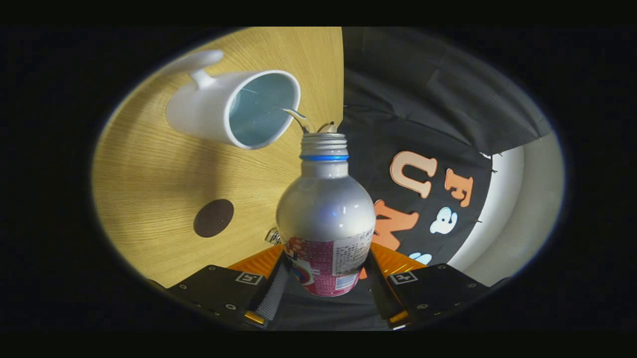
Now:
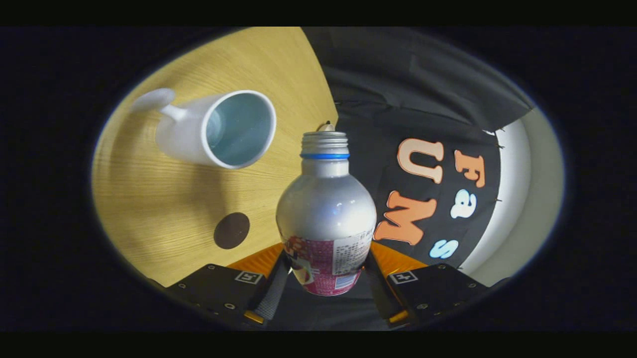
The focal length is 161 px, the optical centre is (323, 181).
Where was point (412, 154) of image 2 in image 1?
[405, 166]
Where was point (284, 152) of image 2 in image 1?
[285, 145]
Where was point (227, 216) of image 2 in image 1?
[212, 201]
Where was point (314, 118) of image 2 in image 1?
[321, 116]
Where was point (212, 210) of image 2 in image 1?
[199, 192]
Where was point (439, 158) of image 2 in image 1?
[430, 174]
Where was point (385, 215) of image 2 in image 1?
hidden
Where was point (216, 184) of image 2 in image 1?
[210, 166]
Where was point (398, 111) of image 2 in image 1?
[401, 124]
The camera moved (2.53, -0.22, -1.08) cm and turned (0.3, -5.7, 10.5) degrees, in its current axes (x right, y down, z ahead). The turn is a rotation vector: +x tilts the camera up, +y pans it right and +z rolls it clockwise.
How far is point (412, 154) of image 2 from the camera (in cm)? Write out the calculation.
Match in image 1: (405, 166)
Lens distortion: too large to triangulate
Estimated depth ≈ 79.8 cm
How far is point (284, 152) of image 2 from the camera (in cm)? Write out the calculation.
Match in image 1: (285, 145)
Lens distortion: too large to triangulate
Estimated depth ≈ 42.6 cm
